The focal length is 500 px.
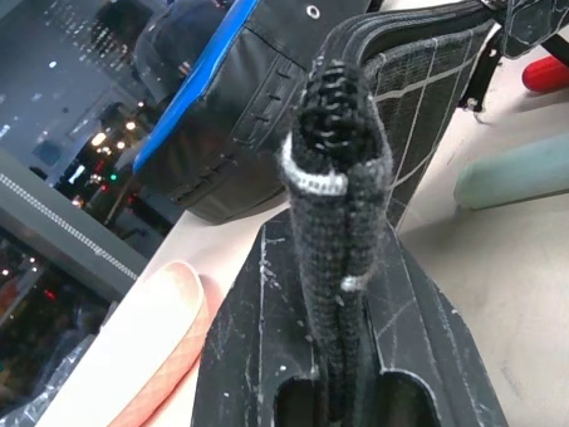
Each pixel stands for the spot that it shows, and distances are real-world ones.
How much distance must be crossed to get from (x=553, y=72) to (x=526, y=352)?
153 millimetres

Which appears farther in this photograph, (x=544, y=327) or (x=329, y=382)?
(x=544, y=327)

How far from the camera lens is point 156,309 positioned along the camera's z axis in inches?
17.11

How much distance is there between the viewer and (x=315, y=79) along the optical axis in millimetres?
62

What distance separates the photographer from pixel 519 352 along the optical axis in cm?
18.0

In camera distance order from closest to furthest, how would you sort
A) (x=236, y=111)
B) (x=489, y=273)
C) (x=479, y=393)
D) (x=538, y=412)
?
(x=479, y=393) → (x=538, y=412) → (x=489, y=273) → (x=236, y=111)

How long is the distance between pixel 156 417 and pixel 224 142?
8.58 inches

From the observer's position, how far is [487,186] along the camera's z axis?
23.8 cm

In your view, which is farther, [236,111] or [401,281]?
[236,111]

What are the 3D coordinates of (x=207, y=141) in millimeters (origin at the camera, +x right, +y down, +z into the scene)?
(-65, -61, 417)

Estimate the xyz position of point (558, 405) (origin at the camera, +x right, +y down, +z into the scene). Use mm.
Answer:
(86, 60, 159)

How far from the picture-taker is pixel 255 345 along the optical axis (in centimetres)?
6.3

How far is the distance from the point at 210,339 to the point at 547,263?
0.170 m

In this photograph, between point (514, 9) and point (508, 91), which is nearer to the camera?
point (514, 9)

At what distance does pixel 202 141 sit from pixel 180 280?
122 mm

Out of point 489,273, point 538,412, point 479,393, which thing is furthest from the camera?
point 489,273

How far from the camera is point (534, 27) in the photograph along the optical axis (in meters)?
0.178

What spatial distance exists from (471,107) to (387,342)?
0.188 m

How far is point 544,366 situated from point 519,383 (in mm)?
10

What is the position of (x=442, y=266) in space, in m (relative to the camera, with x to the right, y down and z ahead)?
(0.074, 0.025, 0.236)

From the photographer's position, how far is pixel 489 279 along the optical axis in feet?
0.691

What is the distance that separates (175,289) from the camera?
430mm

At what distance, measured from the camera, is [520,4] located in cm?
17.2
